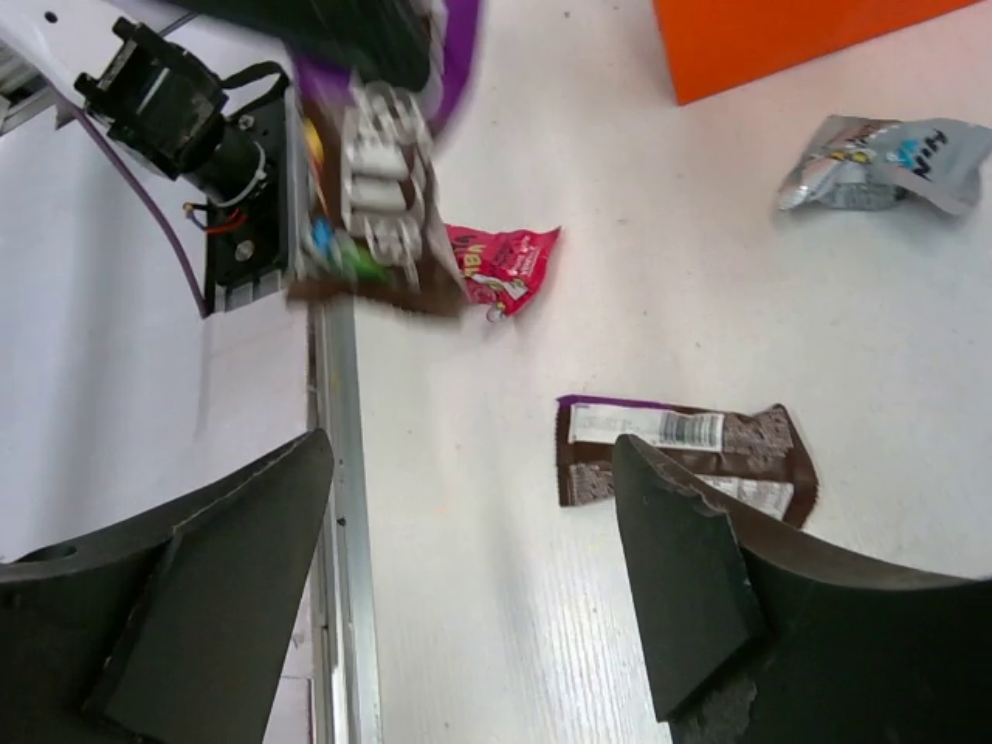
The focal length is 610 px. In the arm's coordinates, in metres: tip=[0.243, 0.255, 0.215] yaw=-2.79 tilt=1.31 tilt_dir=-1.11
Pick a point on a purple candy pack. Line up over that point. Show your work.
Purple candy pack: at (321, 81)
Where the gripper would land: (625, 550)
Gap right in the image: about -0.029 m
Gap up in the image: about 0.095 m
Image right, in the arm's axes = (cos(yaw), sin(yaw)) = (cos(-2.79), sin(-2.79)) = (-0.939, -0.344)
Image up, in the arm's axes = (-sin(yaw), cos(yaw)) = (0.344, -0.939)
Move = gap right * image right + gap up * image up = -0.029 * (-0.939, -0.344) + 0.095 * (0.344, -0.939) = (0.060, -0.079) m
Target = tip + move = (0.243, 0.255) + (0.060, -0.079) = (0.303, 0.176) m
Length of the move = sqrt(0.060^2 + (-0.079)^2) = 0.099 m
Lined up before moving (within 0.02 m)? 0.099 >= 0.02, so no
